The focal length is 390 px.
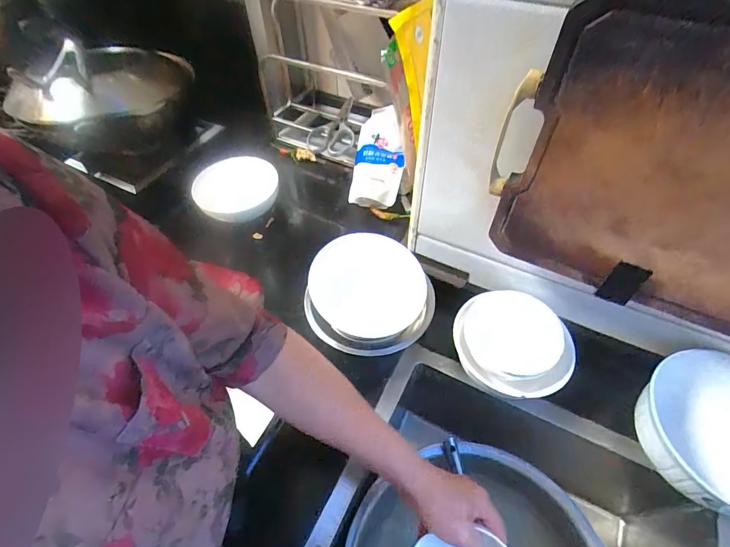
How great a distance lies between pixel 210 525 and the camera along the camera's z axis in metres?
0.292

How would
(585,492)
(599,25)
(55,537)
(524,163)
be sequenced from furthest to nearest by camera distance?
(585,492), (524,163), (599,25), (55,537)

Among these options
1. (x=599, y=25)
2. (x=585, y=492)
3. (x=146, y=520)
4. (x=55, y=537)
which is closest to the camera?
(x=55, y=537)

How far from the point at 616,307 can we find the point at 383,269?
0.301 meters

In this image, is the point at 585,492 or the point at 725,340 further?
the point at 585,492

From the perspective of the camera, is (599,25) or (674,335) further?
(674,335)

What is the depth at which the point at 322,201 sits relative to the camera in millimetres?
927

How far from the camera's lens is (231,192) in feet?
2.376

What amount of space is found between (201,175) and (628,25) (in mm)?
679

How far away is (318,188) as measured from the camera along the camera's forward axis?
2.991 ft

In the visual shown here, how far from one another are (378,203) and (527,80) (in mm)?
403

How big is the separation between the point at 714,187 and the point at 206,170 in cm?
72.9

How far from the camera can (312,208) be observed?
960mm

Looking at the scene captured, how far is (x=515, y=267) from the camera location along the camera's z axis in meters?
0.516

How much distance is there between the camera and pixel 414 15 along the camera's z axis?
0.496 metres

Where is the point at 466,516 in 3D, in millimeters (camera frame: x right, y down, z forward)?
(98, 235, 373)

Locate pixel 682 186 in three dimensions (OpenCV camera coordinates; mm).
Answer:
(268, -73, 326)

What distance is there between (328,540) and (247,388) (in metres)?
0.208

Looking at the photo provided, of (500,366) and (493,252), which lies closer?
(500,366)

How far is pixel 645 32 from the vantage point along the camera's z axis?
0.262 m

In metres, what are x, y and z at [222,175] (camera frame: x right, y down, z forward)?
(-0.269, -0.184, 0.728)

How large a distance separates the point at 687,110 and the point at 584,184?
9.0 centimetres

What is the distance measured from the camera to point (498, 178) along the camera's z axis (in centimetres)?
40.1
